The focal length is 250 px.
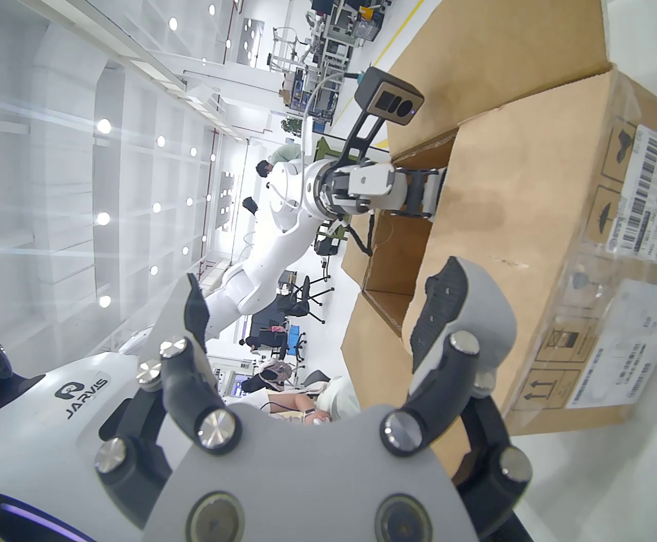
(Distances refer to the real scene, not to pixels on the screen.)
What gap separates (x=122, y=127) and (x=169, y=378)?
19.996 ft

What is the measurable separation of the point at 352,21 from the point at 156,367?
198.61 inches

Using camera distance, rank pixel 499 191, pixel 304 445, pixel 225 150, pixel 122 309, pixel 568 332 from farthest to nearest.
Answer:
pixel 225 150, pixel 122 309, pixel 499 191, pixel 568 332, pixel 304 445

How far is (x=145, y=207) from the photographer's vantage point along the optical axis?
16.645ft

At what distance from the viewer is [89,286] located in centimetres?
430.7

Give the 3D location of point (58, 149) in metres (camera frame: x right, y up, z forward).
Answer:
(-4.104, 1.759, 3.603)

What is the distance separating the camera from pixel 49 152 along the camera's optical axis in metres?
3.484

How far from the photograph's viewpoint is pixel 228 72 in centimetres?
557.9

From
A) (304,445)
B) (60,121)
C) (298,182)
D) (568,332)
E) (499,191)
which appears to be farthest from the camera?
(60,121)

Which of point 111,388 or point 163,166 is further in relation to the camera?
point 163,166

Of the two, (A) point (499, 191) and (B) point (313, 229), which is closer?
(A) point (499, 191)

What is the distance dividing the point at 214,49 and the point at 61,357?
23.714 ft

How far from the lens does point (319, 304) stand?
157.03 inches

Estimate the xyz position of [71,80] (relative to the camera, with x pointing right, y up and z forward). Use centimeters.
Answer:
(-396.0, 290.2, 356.0)

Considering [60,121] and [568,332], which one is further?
[60,121]

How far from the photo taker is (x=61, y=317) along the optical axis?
3.894 meters

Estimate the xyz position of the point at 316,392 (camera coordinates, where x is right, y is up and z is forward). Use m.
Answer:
(-0.006, -0.594, 1.088)

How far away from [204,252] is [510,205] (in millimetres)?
7490

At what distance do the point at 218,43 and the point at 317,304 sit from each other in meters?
6.608

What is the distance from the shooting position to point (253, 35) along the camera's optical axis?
5475 mm

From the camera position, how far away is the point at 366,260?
445mm

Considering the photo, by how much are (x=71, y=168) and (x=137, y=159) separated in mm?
1134

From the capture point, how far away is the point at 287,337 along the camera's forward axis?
13.546 feet
